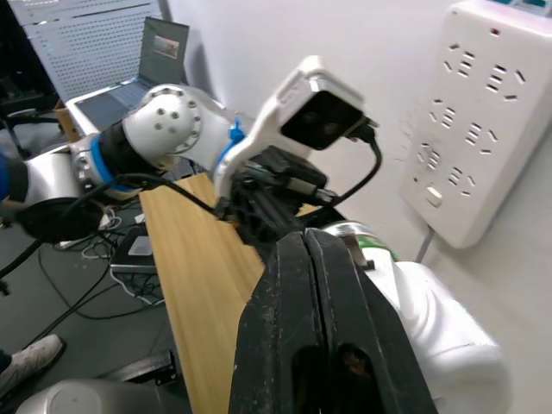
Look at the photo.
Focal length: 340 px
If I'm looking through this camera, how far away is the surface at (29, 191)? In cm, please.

28.1 cm

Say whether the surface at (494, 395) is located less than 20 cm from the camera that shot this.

yes

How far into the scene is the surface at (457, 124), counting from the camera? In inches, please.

9.8 in

